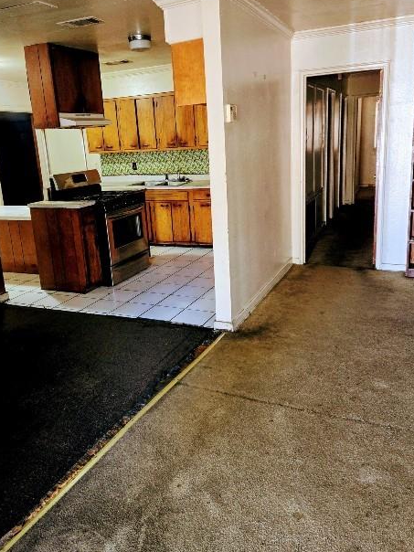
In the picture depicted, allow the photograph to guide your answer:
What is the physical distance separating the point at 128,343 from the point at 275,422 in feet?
4.69

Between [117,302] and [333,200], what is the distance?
16.1 feet

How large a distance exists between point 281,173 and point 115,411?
119 inches

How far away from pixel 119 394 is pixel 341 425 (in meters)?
1.31

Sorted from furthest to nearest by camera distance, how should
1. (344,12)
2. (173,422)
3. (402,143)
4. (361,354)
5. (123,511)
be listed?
1. (402,143)
2. (344,12)
3. (361,354)
4. (173,422)
5. (123,511)

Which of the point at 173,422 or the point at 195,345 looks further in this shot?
the point at 195,345

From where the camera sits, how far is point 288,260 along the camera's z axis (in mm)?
5169

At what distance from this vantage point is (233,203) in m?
3.45

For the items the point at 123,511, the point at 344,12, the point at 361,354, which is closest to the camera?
the point at 123,511

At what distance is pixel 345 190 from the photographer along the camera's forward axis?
9030 millimetres

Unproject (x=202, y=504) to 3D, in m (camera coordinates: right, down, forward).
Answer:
(-0.02, 0.97, 2.01)

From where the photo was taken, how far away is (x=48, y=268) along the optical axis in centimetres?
477

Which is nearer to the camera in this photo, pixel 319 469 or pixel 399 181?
pixel 319 469

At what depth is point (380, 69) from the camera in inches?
178

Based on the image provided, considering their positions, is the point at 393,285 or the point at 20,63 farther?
the point at 20,63

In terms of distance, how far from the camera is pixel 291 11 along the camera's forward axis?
3.78m

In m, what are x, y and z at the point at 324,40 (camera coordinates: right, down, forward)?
(1.21, -2.42, 4.61)

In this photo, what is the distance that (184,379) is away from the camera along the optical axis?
299 cm

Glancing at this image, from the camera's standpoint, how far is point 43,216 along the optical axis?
15.1 ft

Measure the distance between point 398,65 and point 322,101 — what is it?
1.93 m

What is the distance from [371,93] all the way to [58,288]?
22.0 ft

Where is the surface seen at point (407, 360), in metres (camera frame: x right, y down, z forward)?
(1.32, 0.55, 3.10)

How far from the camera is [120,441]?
2.43 m
